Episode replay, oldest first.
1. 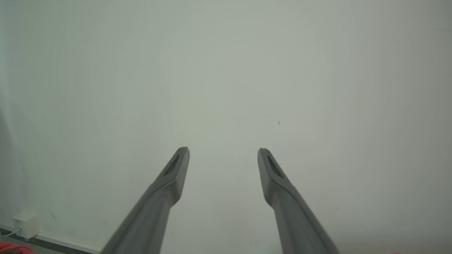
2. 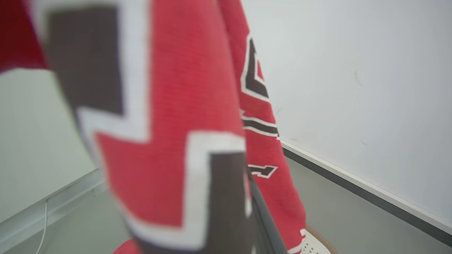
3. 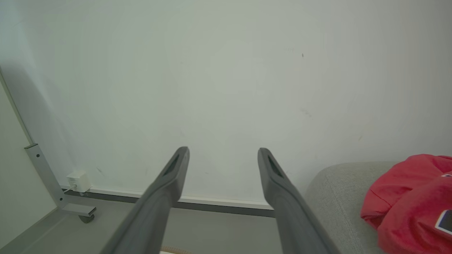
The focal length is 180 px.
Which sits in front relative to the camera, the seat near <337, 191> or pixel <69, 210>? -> The seat near <337, 191>
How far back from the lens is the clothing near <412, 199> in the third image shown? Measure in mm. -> 198 mm
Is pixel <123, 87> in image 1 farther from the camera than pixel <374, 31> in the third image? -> Yes
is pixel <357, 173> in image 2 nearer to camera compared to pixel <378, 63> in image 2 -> No
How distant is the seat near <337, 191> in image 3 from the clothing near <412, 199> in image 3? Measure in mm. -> 156 mm
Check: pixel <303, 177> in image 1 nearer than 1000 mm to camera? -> Yes
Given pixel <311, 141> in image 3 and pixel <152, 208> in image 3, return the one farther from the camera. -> Pixel <311, 141> in image 3
